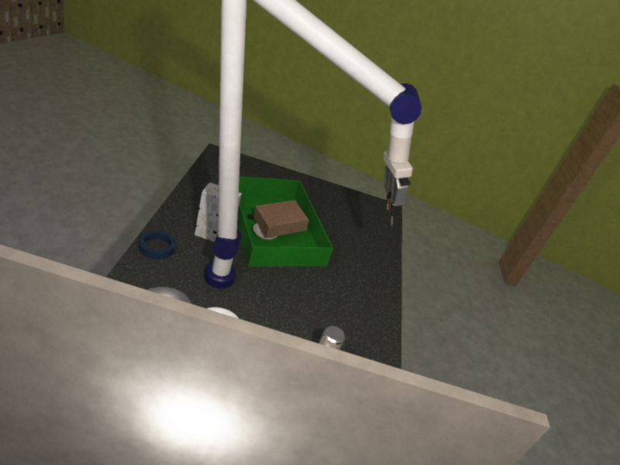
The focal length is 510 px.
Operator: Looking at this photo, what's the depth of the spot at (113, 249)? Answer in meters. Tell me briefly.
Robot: Around 2.65 meters.
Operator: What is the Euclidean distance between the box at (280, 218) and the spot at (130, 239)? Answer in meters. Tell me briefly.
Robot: Roughly 1.43 meters in a straight line.
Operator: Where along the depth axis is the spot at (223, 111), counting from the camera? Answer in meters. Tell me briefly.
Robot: Roughly 1.12 meters.
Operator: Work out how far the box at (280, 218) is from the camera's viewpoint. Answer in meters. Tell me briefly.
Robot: Looks like 1.61 meters.
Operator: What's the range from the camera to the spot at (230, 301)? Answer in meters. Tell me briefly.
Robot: Roughly 1.38 meters from the viewpoint.
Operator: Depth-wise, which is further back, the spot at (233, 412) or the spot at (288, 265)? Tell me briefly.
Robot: The spot at (288, 265), by depth.
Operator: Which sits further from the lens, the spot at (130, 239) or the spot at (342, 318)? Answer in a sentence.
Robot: The spot at (130, 239) lies farther out.
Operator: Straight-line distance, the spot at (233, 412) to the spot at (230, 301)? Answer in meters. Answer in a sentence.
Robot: It comes to 0.65 meters.
